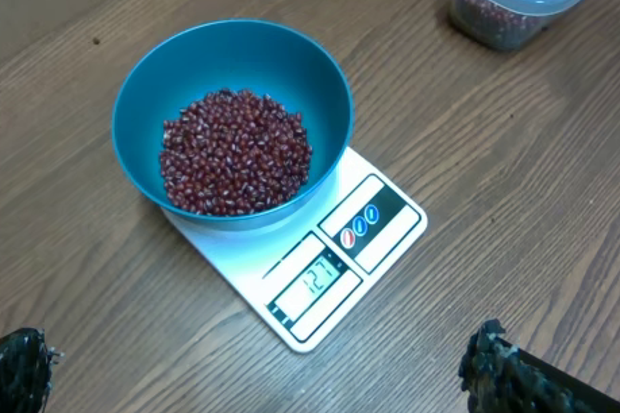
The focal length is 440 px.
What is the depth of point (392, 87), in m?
0.43
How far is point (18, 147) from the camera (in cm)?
42.4
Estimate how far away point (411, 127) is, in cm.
40.7
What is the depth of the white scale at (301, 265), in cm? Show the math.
True span ≈ 14.9 cm
Opposite edges: (233, 285), (361, 158)
Apparent span = √((361 − 233)² + (285 − 158)²) = 180 px
Depth = focal length × true span ÷ apparent span = 440 × 14.9 ÷ 180 = 36.4 cm
